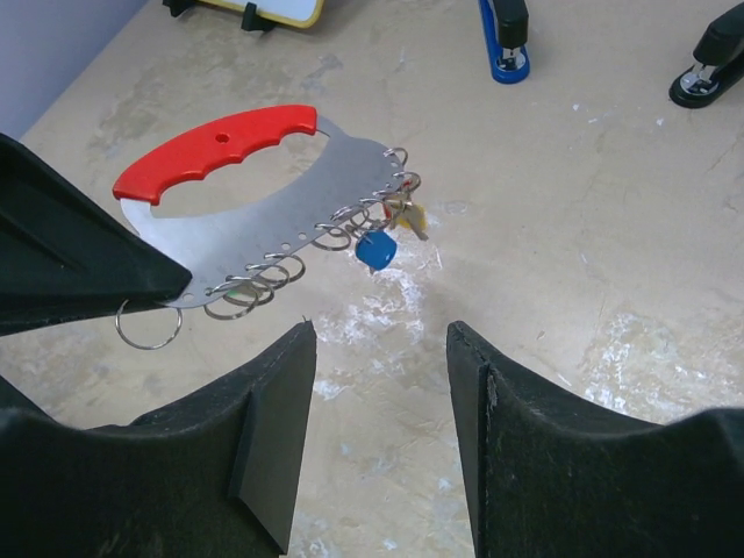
[request] Say left or right: where is the thin grey metal plate at pixel <215, 244> relative to the gripper in the picture?
[reply] left
[request] To come in line with the stationary gripper, must the red plastic grip move to the left? Write 1 for yes and 0 for no.
[reply] 0
[request] Would a person carrying the thin grey metal plate at pixel <215, 244> over to the blue key have to move it toward the right or the left side of the photo?
[reply] right
[request] From what you can see on screen, is the red plastic grip up or down from the blue key?
[reply] up
